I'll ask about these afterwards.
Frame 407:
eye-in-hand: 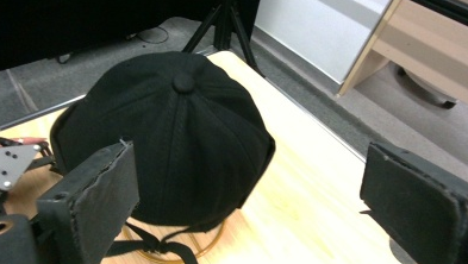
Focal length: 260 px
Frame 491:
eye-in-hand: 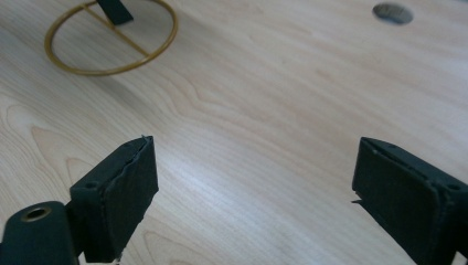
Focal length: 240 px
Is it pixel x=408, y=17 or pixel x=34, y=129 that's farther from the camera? Pixel x=408, y=17.
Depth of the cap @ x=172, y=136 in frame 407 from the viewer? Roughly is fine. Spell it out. One hundred eighty millimetres.
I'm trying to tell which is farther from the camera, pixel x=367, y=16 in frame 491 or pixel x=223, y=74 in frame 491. Pixel x=367, y=16 in frame 491.
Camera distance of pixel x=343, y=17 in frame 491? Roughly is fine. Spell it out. Three hundred eight millimetres.
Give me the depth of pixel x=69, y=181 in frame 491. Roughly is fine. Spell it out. One hundred ninety-three millimetres.
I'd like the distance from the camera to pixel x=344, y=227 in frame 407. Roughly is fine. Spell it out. Four hundred eight millimetres.
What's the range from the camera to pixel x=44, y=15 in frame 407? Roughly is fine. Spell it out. One thousand one hundred ninety-five millimetres.
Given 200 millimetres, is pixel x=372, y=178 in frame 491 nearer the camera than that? Yes.
